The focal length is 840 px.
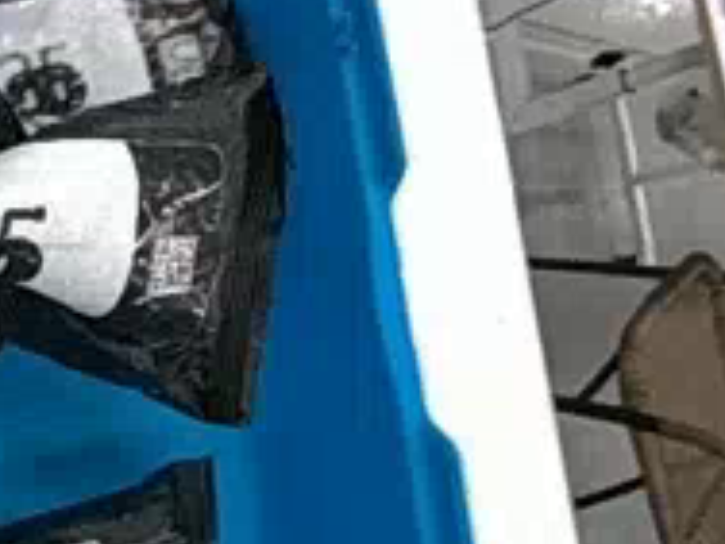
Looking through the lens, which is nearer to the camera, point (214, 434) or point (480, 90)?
point (214, 434)

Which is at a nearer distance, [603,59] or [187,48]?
[187,48]

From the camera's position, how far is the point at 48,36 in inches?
9.10

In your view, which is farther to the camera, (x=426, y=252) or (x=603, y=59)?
(x=603, y=59)

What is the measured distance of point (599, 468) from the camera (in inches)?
79.38

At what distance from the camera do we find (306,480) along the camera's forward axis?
28.8 cm

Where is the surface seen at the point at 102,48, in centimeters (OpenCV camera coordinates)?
(-7.8, -6.7, 24.0)

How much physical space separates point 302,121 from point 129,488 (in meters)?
0.131

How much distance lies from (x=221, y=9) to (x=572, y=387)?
181.3cm

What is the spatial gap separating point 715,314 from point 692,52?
620 millimetres

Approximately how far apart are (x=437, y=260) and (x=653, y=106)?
2.174 meters

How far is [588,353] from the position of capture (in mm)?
2035

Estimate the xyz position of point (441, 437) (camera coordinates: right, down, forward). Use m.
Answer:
(0.024, 0.051, 0.266)

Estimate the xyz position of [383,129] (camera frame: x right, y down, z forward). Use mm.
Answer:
(6, -46, 270)

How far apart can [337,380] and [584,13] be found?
7.012 ft

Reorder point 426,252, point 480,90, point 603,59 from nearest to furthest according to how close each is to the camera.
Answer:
point 426,252 < point 480,90 < point 603,59

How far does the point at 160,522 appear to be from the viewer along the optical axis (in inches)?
9.31

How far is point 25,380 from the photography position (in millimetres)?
244

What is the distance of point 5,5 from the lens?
225mm

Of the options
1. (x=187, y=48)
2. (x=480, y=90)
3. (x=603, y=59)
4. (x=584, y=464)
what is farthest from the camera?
(x=584, y=464)

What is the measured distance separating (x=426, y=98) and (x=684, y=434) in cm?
82.6

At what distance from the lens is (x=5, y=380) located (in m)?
0.240

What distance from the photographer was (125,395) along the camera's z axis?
0.881 ft
